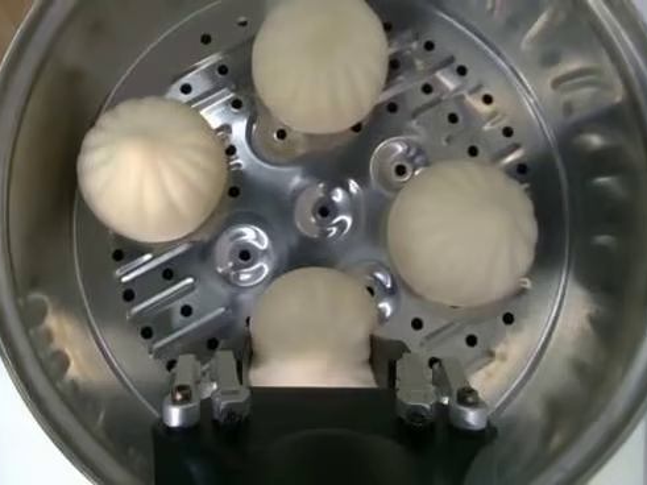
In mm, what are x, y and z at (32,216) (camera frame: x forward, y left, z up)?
(191, 137, 12)

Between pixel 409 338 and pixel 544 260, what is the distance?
0.08 metres

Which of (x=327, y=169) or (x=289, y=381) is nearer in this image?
(x=289, y=381)

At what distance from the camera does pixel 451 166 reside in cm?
22.0

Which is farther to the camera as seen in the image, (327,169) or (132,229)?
(327,169)

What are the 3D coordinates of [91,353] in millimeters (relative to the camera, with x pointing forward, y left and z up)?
(216, 122, -58)

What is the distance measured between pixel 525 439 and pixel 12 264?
234 millimetres

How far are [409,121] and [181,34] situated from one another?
0.14 m

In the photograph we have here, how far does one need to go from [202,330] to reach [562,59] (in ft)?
0.75

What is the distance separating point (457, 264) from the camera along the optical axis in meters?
0.21

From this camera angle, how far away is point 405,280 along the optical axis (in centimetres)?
23.1

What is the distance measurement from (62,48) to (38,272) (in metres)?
0.11

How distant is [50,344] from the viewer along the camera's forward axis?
0.601 ft

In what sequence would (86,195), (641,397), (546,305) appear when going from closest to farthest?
(641,397)
(86,195)
(546,305)

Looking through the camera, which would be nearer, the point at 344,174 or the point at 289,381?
the point at 289,381

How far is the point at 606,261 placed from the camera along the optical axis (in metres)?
0.20

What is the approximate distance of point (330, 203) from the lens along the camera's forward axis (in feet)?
0.81

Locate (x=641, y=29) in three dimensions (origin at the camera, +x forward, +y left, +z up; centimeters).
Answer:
(19.3, -13.4, 9.0)

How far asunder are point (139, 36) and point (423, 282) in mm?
206

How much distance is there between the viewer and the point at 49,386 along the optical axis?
162 mm

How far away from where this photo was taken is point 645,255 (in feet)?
0.61

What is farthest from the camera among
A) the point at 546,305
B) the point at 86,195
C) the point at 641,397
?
the point at 546,305

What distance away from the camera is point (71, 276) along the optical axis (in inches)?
8.77
